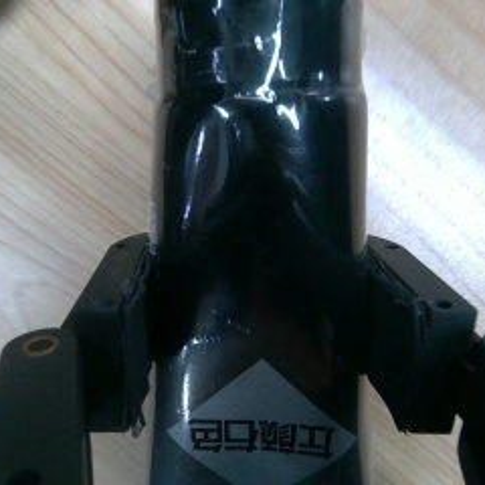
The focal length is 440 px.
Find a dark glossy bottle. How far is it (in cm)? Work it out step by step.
Location: (259, 338)
Opposite edges: (154, 242), (364, 242)
Size in the image = 364 − 154 = 210 px
Real size ≈ 3.9 cm
Depth = focal length × real size ÷ size in the image = 440 × 3.9 ÷ 210 = 8.2 cm
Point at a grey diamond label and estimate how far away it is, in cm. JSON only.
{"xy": [259, 435], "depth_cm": 7.7}
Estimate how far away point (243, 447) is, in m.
0.08
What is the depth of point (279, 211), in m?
0.07
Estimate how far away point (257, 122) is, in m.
0.07
